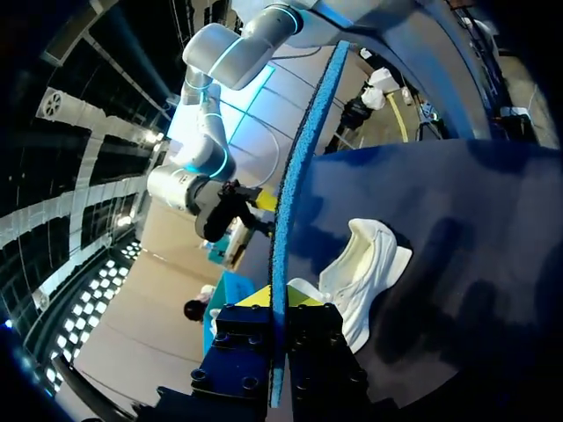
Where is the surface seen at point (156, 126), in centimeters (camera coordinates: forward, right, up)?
(454.0, -401.4, 289.3)

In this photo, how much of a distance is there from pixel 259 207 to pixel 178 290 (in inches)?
105.17

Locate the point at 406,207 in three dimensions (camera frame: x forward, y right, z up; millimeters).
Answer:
(309, 253, 15)

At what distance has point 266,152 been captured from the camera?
2164 mm

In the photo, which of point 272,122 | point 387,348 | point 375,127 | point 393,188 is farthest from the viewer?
point 272,122

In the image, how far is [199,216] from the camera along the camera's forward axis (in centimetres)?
31.9

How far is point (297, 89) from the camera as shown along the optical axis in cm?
195.5

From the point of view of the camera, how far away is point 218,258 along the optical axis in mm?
1929

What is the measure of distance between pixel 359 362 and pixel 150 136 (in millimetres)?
6736

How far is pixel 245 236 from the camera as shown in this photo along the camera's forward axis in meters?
2.048

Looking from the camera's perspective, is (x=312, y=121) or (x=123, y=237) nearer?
(x=312, y=121)

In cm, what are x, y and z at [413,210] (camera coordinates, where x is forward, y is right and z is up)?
(29.0, 25.7, 0.9)

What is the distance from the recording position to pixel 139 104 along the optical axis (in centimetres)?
330.9

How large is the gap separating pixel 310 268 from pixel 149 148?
6669 mm

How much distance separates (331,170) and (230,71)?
473 mm

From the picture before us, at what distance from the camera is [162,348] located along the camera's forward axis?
133.5cm

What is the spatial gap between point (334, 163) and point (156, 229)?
102.56 inches

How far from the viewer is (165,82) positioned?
3595 millimetres

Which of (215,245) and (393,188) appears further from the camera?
(215,245)

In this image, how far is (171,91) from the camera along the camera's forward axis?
4051 millimetres

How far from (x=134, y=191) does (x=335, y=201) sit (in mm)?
6747

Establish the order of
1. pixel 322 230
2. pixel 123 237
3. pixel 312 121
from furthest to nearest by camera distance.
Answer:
pixel 123 237 → pixel 322 230 → pixel 312 121

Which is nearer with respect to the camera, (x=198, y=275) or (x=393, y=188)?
(x=393, y=188)
